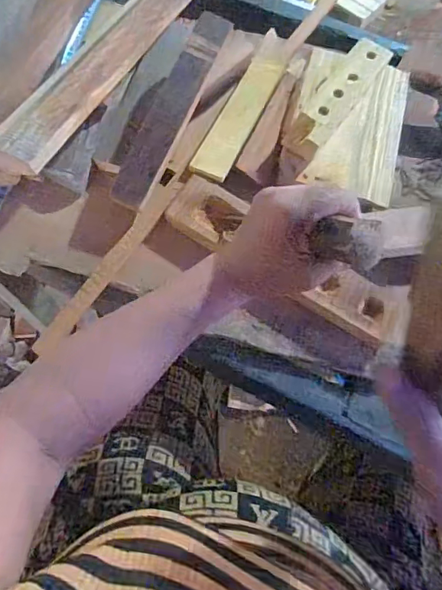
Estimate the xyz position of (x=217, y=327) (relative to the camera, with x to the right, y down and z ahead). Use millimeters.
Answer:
(-5, 30, 482)

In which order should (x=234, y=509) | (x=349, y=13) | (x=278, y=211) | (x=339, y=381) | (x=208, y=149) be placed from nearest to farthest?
(x=278, y=211), (x=234, y=509), (x=339, y=381), (x=208, y=149), (x=349, y=13)

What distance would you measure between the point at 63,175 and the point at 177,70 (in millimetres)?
172

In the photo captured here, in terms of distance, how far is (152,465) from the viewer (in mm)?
503

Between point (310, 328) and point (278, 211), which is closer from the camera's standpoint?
point (278, 211)

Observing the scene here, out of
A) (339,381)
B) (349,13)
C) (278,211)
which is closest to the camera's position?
(278,211)

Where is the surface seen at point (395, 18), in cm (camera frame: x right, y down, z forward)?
(67.7, -106.9, 173.4)

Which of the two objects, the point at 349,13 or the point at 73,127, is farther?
the point at 349,13

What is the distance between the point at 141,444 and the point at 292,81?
46.0cm

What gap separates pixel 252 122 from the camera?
538 millimetres

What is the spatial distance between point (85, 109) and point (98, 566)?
1.300 feet

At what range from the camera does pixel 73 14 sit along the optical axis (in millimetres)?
500

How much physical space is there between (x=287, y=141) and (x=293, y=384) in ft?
0.850

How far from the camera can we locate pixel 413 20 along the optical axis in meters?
1.721

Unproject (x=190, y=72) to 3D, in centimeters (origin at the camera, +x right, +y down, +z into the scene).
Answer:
(-3.3, -24.6, 49.4)

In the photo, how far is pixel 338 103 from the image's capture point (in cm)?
51.1

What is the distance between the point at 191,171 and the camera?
515 millimetres

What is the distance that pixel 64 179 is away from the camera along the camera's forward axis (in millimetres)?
503

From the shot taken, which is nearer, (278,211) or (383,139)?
(278,211)

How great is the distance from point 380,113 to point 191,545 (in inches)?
19.04

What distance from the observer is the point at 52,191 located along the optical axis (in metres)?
0.518

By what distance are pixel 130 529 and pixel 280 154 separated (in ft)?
1.326

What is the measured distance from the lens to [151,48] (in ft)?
1.814
